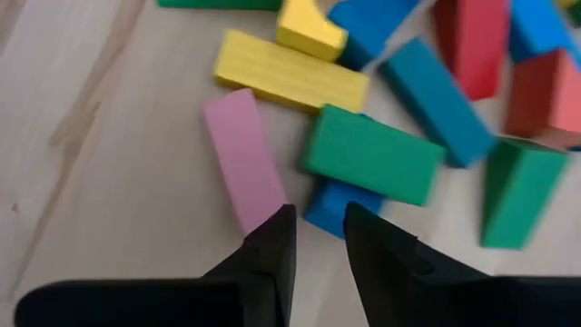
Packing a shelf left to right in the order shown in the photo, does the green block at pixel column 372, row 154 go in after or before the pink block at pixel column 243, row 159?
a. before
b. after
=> b
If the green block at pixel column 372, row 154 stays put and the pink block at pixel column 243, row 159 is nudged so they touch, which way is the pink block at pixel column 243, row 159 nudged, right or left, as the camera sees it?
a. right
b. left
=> a
